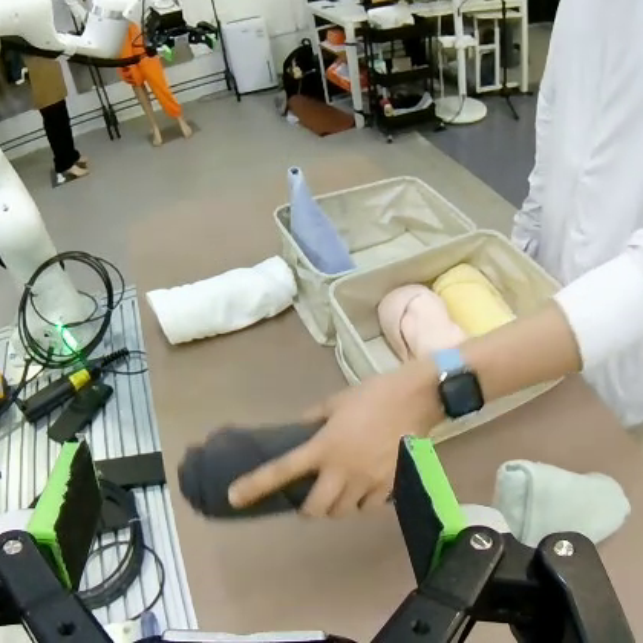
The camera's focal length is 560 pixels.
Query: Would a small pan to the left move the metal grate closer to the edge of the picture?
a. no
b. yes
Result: a
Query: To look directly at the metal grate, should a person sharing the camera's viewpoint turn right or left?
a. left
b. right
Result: a
